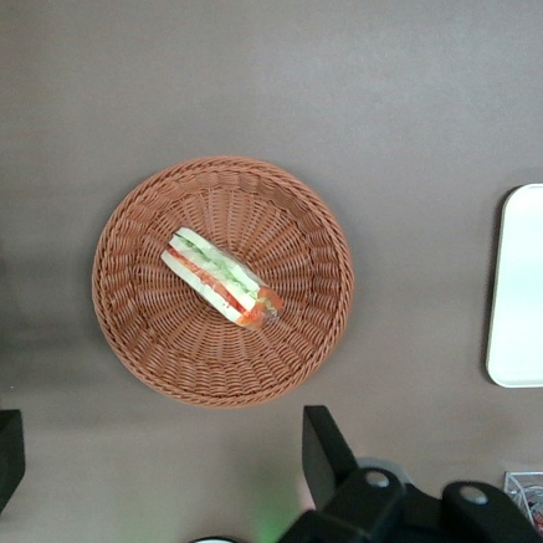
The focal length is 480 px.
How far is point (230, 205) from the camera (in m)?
0.569
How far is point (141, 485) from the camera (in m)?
0.661
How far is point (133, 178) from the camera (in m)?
0.572
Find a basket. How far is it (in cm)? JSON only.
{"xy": [245, 204], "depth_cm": 56.8}
